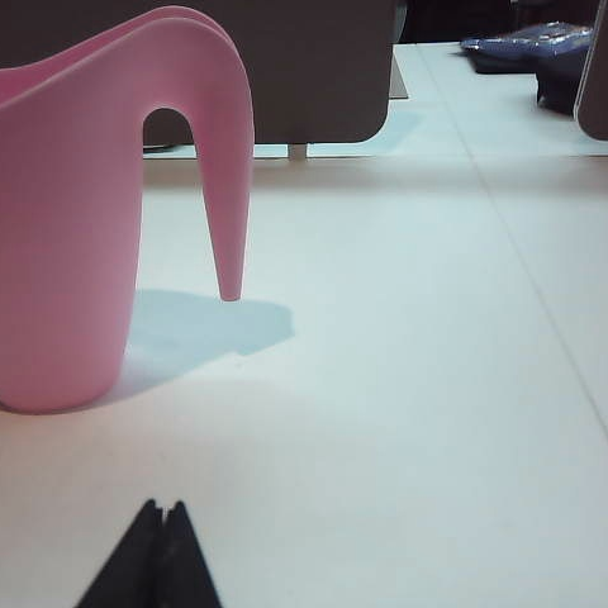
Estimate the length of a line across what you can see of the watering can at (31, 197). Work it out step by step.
Actual span: about 20.0 cm
Opposite edges: (30, 64), (35, 411)
Apparent span = sqrt((35 - 30)^2 + (411 - 64)^2) = 347 px
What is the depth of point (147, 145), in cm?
73.8
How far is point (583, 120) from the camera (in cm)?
63.2
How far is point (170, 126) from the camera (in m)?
0.715
